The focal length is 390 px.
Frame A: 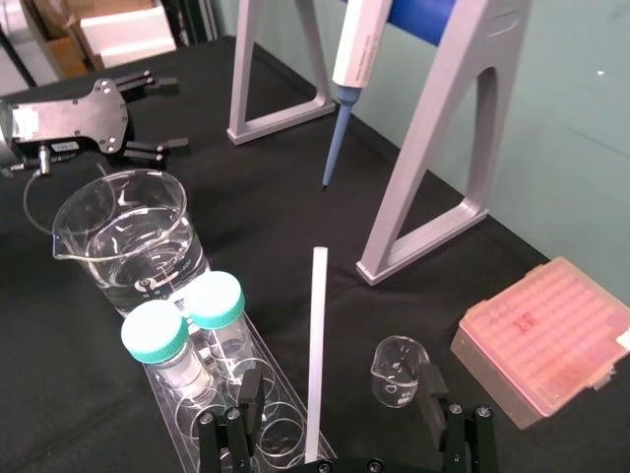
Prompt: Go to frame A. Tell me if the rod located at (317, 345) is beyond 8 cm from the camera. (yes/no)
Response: yes

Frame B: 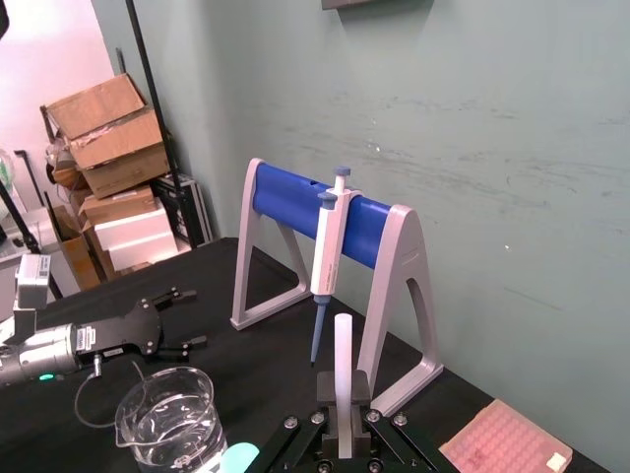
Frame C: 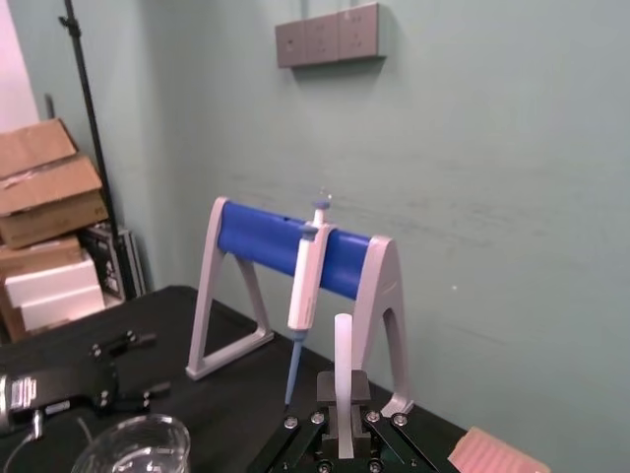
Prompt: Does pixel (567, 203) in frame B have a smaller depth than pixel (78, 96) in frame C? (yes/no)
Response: yes

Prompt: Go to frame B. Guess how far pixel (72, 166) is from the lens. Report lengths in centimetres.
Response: 190.9 cm

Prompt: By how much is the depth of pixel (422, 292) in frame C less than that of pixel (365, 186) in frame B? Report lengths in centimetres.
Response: 12.6 cm

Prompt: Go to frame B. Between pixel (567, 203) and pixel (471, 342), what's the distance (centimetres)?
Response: 38.4 cm

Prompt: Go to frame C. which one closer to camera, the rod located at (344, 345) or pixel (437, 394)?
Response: the rod located at (344, 345)

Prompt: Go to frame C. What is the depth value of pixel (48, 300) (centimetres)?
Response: 152.7 cm

